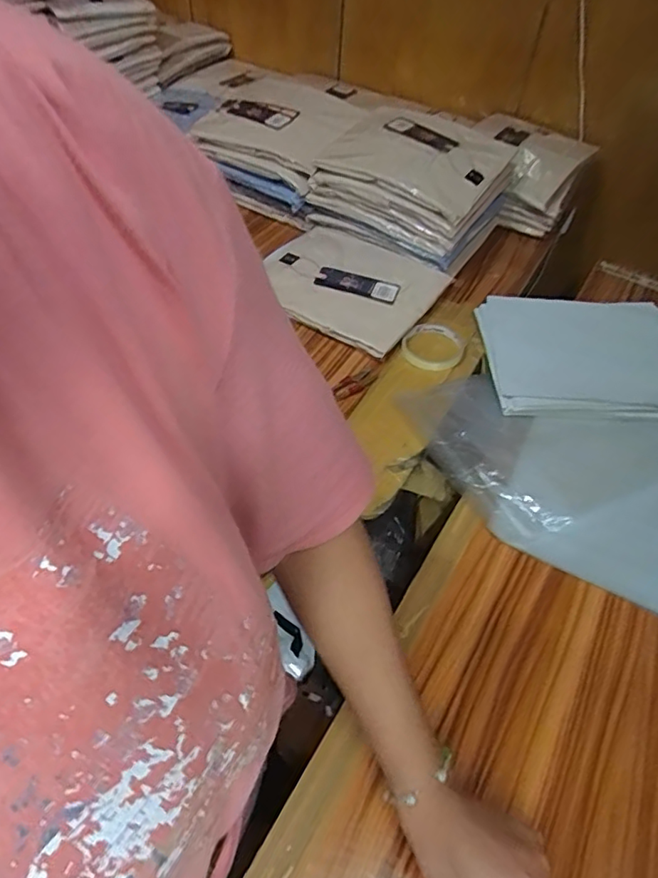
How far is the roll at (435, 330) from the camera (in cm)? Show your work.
Opposite edges: (400, 347), (465, 347)
True span ≈ 8.8 cm
Span in pixels = 465 − 400 = 65 px
Focal length ≈ 550 px
Distance = focal length × true span / span in pixels = 550 × 8.8 / 65 = 74.5 cm
